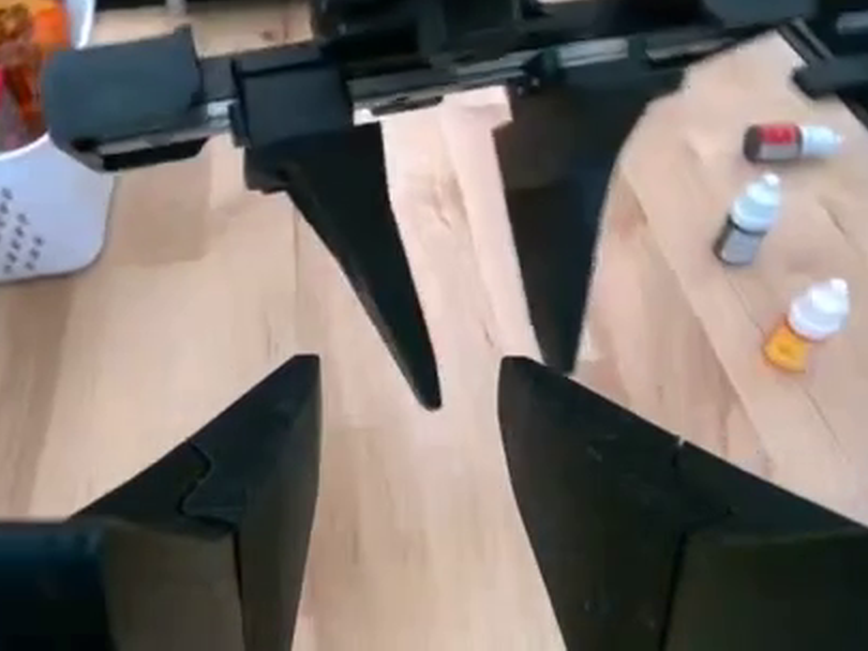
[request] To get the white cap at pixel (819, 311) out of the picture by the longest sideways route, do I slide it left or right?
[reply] left
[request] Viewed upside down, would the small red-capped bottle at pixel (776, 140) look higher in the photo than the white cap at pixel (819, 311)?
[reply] no
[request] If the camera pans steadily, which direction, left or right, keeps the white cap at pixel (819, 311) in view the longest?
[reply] right
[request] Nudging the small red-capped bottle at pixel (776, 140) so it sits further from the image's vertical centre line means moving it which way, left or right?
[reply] right
